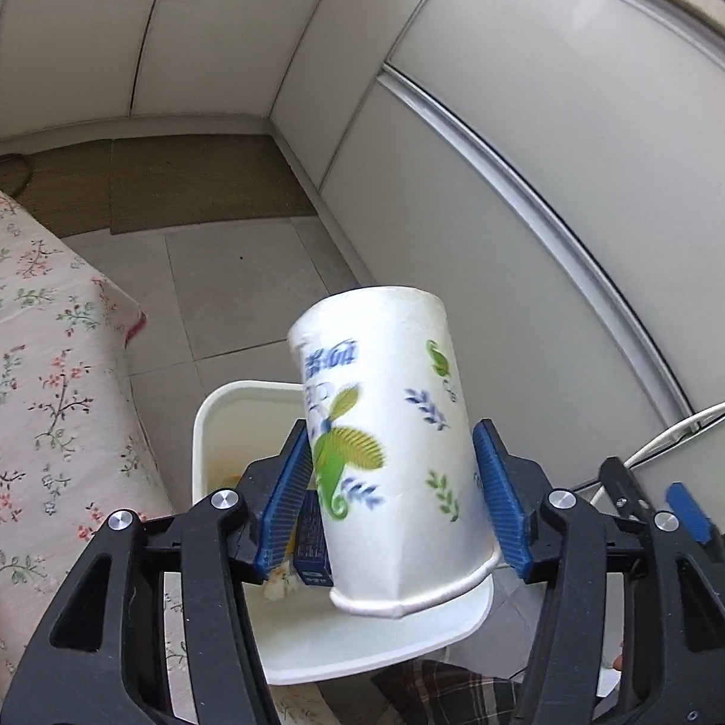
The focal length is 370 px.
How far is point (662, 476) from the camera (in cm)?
33.7
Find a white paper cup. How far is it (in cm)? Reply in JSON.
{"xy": [411, 539], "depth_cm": 7.8}
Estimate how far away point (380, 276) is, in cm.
65.3
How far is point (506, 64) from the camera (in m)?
0.373
